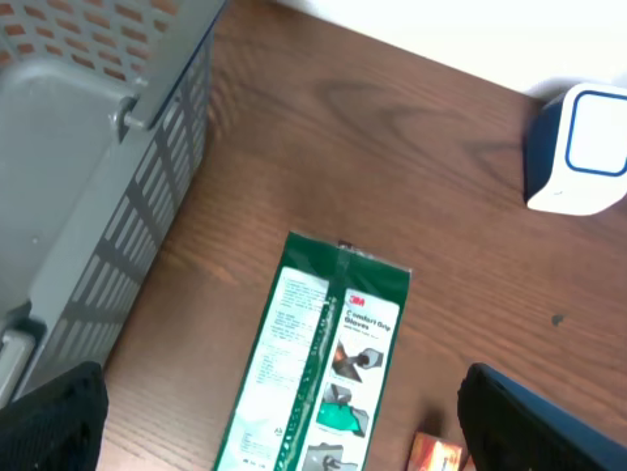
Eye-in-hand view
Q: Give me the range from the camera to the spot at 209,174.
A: Estimated at 0.461m.
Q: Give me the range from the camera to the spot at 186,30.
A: Estimated at 0.201m.
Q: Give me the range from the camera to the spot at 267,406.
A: Estimated at 0.402m.
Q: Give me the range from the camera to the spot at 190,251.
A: Estimated at 0.436m.
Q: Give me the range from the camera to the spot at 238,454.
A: Estimated at 0.386m.
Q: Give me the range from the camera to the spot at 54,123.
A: Estimated at 0.424m.
